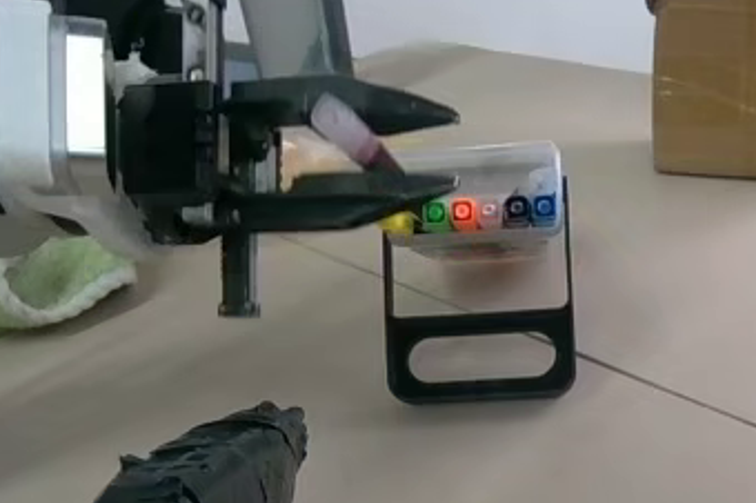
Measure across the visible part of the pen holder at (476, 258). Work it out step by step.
Physical span ~ 10.6 cm
Edge pixels: (472, 147), (482, 399)
Apparent span = sqrt((482 - 472)**2 + (399 - 147)**2) = 252 px
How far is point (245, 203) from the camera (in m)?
0.299
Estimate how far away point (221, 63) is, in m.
0.288
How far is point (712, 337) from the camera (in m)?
0.395
